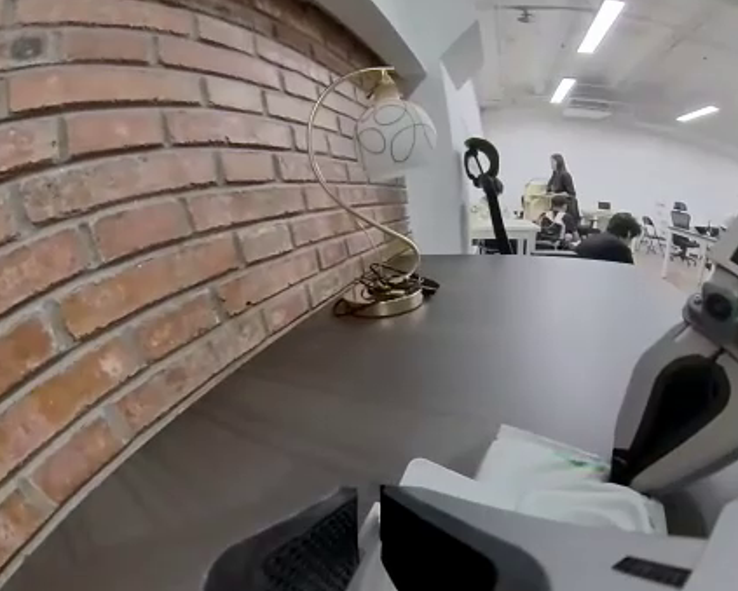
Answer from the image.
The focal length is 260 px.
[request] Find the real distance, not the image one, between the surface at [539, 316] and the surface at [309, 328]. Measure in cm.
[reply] about 37.8 cm
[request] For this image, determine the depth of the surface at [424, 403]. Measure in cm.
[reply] about 22.8 cm
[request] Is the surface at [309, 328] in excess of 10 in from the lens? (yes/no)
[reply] yes
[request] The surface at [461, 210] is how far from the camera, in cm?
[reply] about 105.1 cm
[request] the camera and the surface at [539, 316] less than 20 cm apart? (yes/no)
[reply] no
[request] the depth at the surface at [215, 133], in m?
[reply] about 0.328 m
